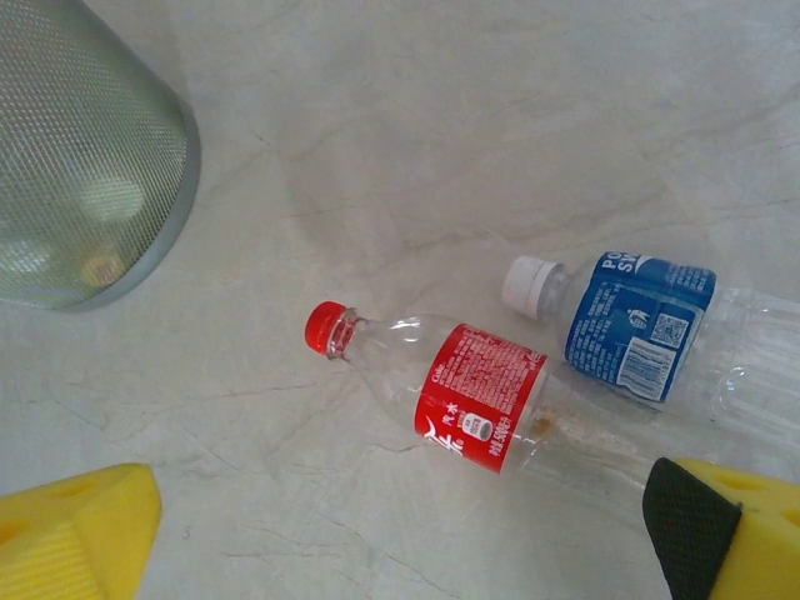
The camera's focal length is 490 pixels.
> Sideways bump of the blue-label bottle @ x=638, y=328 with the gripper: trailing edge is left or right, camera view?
left
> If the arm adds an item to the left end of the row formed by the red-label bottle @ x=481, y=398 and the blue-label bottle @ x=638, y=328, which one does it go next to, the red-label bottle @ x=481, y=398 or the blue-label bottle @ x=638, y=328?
the red-label bottle
